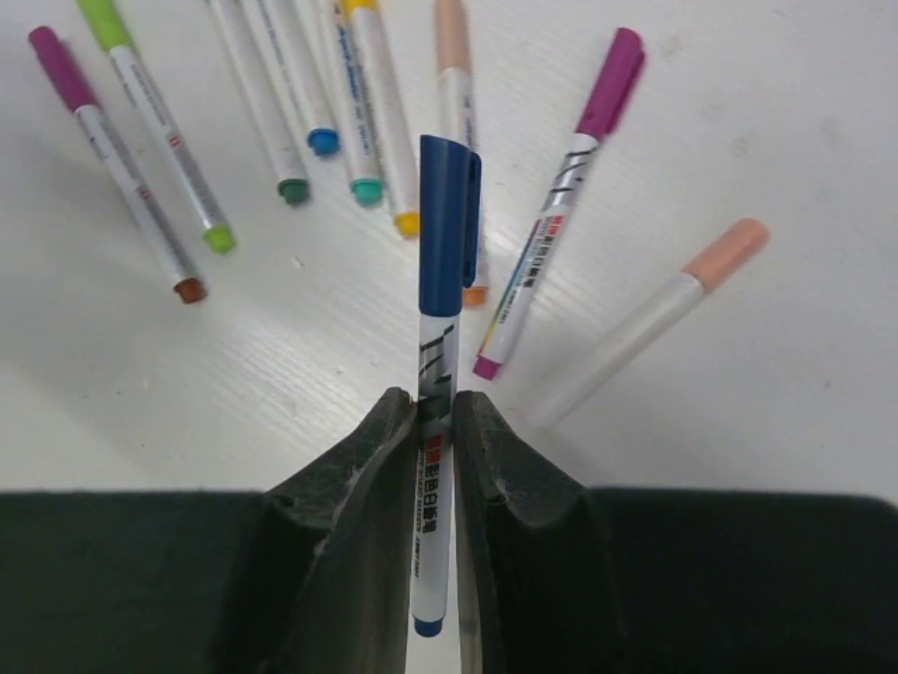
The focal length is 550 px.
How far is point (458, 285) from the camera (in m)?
0.13
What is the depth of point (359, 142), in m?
0.22
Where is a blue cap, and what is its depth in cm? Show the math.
Pixel: (451, 167)
Edge pixels: (446, 316), (451, 141)
Size in the image = √((451 − 446)² + (316 − 141)²) = 175 px
Actual size ≈ 4.0 cm
Distance = focal length × actual size ÷ size in the image = 550 × 4.0 ÷ 175 = 12.6 cm
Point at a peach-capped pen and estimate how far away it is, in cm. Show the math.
Pixel: (747, 238)
Edge pixels: (534, 419), (763, 224)
Size in the image = √((763 − 534)² + (419 − 224)²) = 301 px
Actual size ≈ 10.9 cm
Distance = focal length × actual size ÷ size in the image = 550 × 10.9 ÷ 301 = 19.9 cm
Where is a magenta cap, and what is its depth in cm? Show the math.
Pixel: (625, 59)
Edge pixels: (593, 136), (636, 32)
Size in the image = √((636 − 593)² + (136 − 32)²) = 113 px
Actual size ≈ 4.0 cm
Distance = focal length × actual size ÷ size in the image = 550 × 4.0 ÷ 113 = 19.5 cm
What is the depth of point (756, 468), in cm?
20.3
